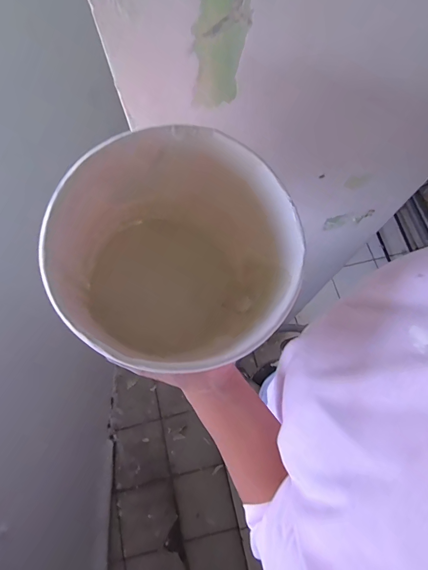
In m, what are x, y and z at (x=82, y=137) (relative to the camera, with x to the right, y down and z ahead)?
(-0.379, -0.427, 0.950)

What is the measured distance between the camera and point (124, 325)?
0.978 ft

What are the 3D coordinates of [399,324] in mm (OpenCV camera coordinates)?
(132, 28, 235)

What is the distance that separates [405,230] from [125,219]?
2.31 m

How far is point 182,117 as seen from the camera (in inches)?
12.32

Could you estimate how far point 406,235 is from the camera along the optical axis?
217.8 cm

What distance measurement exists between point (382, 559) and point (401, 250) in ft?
7.58

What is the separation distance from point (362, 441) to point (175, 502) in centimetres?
193.8

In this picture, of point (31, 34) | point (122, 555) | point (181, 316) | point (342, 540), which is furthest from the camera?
point (122, 555)

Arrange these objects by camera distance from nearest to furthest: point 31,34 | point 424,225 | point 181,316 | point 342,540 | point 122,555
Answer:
point 342,540 → point 181,316 → point 31,34 → point 122,555 → point 424,225

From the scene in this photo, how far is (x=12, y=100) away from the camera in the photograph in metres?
0.84

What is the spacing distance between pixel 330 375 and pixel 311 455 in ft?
0.20

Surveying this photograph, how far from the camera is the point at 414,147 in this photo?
16.34 inches

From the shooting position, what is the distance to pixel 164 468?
1.86 m

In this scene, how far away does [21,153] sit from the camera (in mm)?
877

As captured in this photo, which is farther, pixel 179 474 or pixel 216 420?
pixel 179 474

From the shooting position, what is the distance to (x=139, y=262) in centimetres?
33.2

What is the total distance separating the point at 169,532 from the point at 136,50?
6.819ft

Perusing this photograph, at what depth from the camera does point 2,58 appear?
2.603ft

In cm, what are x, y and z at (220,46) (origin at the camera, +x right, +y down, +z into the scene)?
(0.5, -18.6, 25.6)

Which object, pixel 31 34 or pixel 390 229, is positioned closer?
pixel 31 34

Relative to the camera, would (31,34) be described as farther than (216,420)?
Yes

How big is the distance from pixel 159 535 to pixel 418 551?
76.73 inches
